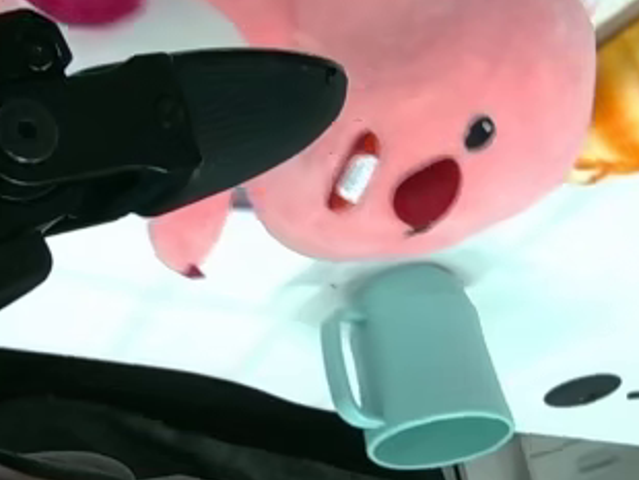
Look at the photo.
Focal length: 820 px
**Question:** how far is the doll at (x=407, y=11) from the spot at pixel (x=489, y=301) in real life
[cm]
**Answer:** Approximately 32.7 centimetres.

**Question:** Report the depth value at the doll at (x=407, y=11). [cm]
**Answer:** Close to 21.9 centimetres.

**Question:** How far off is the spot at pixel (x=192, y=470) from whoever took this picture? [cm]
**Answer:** That's 87.1 centimetres.

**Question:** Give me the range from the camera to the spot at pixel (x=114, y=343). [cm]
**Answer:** The camera is 50.7 centimetres from the spot at pixel (x=114, y=343).

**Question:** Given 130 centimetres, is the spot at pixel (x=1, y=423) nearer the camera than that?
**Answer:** Yes

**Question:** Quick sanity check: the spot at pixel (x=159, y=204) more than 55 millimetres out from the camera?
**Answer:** Yes

